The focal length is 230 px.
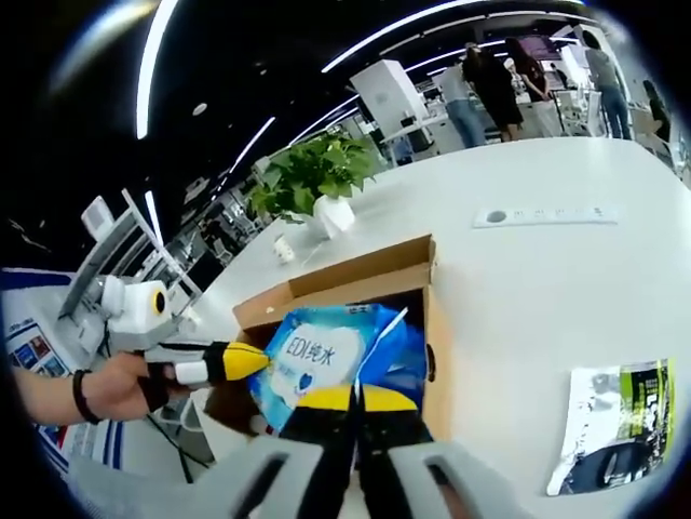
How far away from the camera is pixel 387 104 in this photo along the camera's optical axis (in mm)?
4200

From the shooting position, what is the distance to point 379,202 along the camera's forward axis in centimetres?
72.7

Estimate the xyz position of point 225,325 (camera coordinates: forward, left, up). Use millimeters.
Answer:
(637, 420, -154)

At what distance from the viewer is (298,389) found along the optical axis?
0.148m

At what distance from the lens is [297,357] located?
170 mm

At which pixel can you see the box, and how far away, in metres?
(362, 271), 0.385 metres

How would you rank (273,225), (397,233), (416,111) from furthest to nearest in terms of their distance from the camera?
(416,111) > (273,225) > (397,233)

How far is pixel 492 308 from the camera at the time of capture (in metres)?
0.236

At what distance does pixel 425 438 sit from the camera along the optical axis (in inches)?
2.46

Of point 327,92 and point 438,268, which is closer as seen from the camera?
point 438,268

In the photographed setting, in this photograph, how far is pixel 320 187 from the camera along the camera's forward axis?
52.5 centimetres

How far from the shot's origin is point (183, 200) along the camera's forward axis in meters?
4.251

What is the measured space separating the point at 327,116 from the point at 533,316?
6641 millimetres

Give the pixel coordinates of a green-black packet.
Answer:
(610, 427)

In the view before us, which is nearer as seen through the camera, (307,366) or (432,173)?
(307,366)

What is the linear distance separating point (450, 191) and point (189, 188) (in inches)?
238.02

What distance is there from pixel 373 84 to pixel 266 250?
5.336 metres

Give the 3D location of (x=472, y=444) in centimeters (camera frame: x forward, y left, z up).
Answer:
(14.1, -10.3, -14.7)

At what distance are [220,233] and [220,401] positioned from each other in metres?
5.491

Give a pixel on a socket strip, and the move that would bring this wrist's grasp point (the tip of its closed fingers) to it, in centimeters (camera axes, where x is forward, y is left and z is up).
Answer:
(545,216), offset (15.1, -31.4, 16.1)

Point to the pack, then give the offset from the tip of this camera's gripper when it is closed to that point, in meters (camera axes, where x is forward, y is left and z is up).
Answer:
[324,351], offset (0.026, 0.033, 0.004)
